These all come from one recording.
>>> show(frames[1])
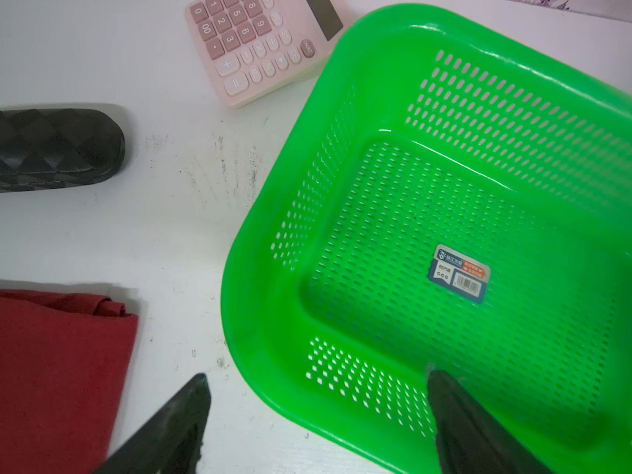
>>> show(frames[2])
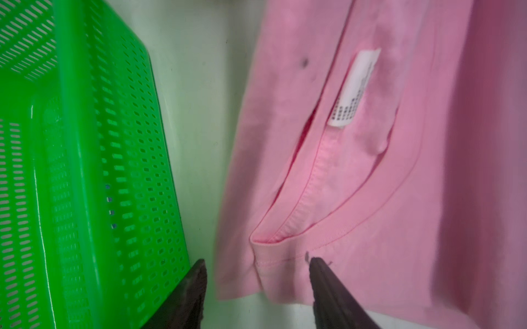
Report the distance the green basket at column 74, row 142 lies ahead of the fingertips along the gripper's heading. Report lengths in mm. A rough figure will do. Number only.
20
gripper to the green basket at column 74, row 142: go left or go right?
left
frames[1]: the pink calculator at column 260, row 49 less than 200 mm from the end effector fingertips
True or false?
False
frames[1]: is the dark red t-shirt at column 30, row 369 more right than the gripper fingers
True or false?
False
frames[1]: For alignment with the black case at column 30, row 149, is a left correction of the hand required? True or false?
True
